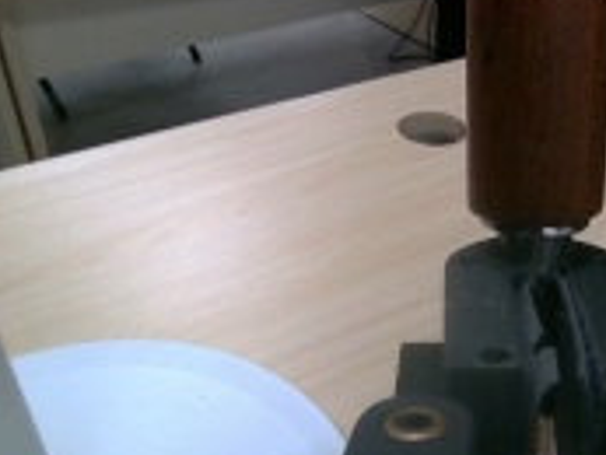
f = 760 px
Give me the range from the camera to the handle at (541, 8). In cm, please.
9 centimeters
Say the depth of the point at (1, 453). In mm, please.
224 millimeters
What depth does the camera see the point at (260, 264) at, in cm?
41 centimeters
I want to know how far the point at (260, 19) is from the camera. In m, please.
1.73 meters
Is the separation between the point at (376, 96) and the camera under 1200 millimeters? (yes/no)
yes
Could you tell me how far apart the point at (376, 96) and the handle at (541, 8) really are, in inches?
19 inches
